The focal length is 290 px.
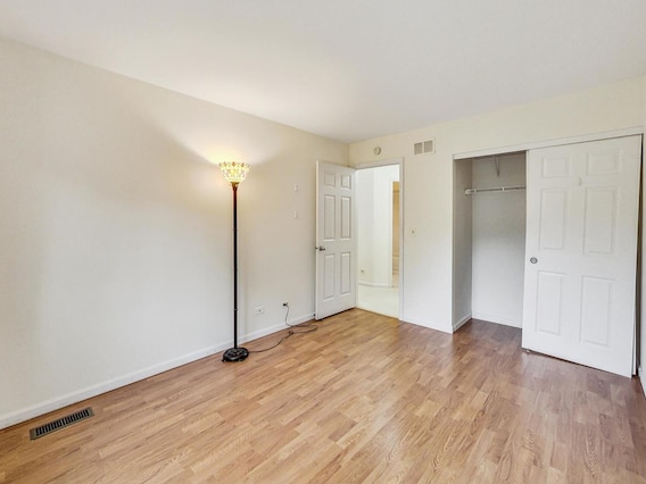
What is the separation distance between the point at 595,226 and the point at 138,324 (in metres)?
4.15

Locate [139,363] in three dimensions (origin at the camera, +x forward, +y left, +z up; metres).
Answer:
(2.62, 1.59, -1.05)

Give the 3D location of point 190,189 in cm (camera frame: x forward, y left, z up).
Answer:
(288, 126, 51)

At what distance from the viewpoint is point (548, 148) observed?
279 centimetres

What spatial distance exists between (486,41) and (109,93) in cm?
282

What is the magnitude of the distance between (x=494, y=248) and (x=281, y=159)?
301 centimetres

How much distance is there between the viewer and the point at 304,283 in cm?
396

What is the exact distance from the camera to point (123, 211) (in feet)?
8.15

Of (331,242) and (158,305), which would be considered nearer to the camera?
(158,305)

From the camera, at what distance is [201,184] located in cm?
295

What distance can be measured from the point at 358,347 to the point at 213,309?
5.22ft

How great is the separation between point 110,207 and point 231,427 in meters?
1.92

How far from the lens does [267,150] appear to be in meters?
3.47

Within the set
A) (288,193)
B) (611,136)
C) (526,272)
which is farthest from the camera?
(288,193)

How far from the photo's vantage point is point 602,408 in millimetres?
2062

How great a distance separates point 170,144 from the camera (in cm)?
273

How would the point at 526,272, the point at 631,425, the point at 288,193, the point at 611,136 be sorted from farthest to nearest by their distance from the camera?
the point at 288,193 → the point at 526,272 → the point at 611,136 → the point at 631,425

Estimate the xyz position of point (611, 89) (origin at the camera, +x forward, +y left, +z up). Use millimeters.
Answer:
(2446, -2497, 1322)

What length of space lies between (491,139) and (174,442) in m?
3.86

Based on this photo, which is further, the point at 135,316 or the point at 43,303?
the point at 135,316

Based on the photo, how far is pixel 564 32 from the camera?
5.91 ft

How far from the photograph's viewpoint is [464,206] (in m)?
3.76

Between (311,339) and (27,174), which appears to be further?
(311,339)
